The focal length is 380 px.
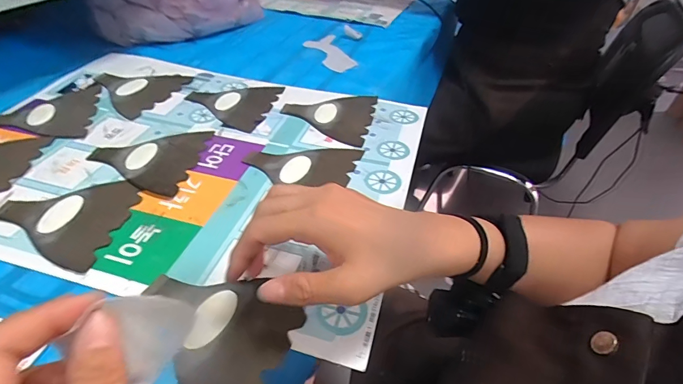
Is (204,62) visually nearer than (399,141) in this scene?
No

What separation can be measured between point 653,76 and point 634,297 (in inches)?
29.92

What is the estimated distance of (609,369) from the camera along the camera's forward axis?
18.4 cm

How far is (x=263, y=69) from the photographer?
0.619 m

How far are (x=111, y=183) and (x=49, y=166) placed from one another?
0.270 feet

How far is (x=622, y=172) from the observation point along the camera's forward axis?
1.376 metres

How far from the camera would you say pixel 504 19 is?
950 millimetres

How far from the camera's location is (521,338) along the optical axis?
23.7cm

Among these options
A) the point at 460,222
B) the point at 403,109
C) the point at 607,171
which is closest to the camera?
the point at 460,222

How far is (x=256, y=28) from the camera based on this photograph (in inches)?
30.20

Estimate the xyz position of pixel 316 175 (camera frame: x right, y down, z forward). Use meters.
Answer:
(-0.028, -0.019, 0.427)

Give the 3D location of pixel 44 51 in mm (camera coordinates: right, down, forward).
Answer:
(-508, -240, 651)

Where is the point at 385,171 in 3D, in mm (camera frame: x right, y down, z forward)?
(50, -24, 437)

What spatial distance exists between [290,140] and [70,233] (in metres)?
0.250

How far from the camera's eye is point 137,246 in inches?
13.59

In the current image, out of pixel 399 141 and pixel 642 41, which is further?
pixel 642 41

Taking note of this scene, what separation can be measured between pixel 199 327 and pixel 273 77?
16.93 inches

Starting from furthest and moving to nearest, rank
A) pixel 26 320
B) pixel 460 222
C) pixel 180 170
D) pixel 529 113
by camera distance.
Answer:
pixel 529 113 > pixel 180 170 > pixel 460 222 > pixel 26 320

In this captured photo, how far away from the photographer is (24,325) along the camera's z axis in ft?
0.493

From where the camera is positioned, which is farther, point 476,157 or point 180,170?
point 476,157

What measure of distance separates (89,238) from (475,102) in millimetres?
766

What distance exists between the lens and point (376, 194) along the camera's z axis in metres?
0.408

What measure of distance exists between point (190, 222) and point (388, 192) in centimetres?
20.4
